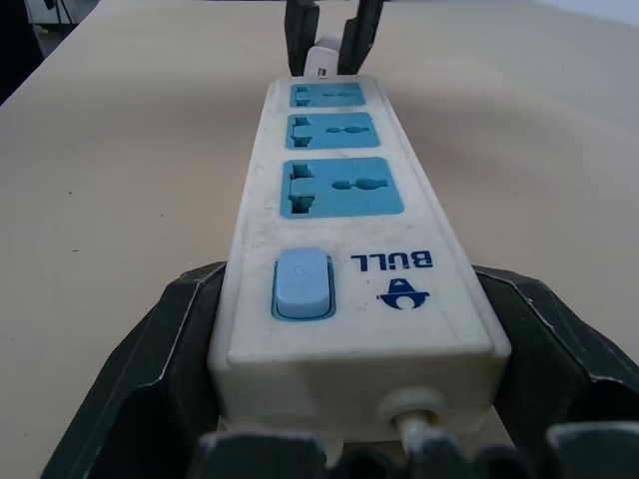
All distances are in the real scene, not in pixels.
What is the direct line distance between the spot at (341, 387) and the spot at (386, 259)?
About 28 mm.
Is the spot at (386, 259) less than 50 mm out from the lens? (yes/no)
No.
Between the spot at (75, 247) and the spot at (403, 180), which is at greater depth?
The spot at (75, 247).
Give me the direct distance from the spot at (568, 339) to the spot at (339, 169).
About 75 mm.
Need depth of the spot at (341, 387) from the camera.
About 70 mm.
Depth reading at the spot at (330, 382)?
About 69 mm.
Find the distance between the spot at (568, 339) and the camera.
About 61 mm.
